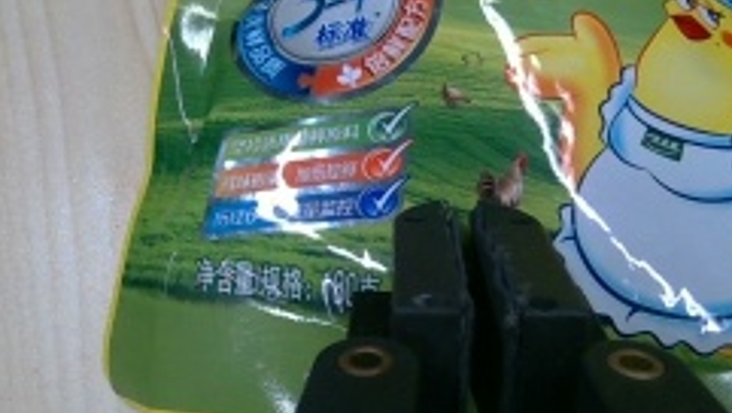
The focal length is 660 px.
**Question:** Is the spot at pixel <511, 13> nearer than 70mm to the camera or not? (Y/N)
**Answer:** N

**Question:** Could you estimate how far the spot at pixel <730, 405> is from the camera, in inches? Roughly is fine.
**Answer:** 3in

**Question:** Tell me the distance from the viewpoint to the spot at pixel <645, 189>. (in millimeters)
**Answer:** 109mm

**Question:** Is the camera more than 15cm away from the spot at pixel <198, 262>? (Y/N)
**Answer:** N

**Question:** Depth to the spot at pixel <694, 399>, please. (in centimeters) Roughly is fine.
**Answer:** 6cm

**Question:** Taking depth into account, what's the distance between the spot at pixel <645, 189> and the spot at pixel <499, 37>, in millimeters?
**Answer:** 37mm

